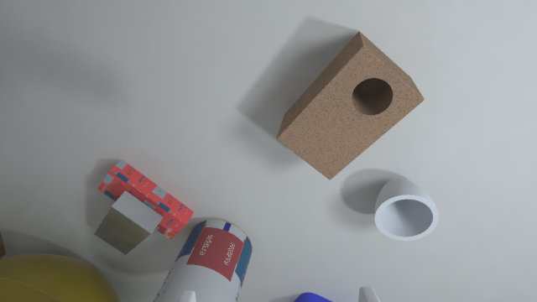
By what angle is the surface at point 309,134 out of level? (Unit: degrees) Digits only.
0
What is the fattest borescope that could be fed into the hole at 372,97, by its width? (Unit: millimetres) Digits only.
26
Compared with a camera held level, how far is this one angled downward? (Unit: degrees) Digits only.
58
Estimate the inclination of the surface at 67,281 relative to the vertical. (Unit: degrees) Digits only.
20
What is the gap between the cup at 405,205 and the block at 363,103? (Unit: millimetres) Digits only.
50
